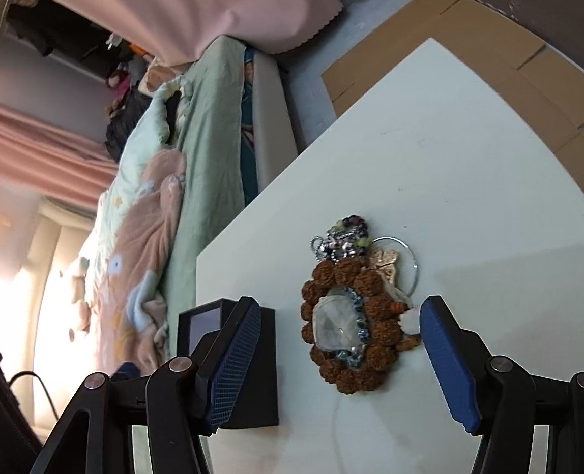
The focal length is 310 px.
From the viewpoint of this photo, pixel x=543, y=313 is 121 mm away.
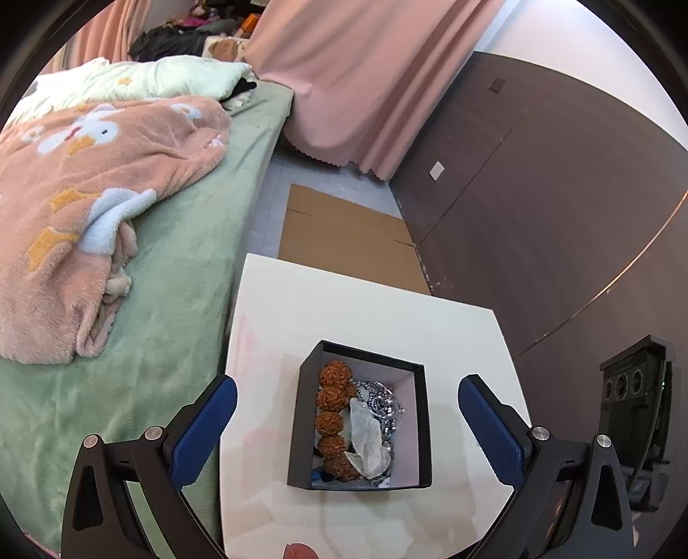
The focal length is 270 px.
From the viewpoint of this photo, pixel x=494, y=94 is 842 mm away.
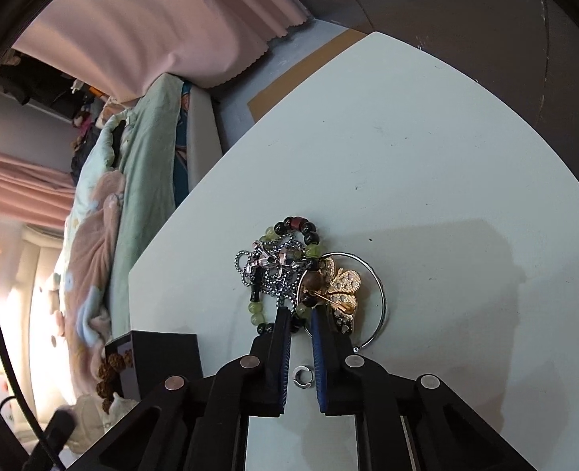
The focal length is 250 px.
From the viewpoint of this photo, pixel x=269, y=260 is 141 mm away.
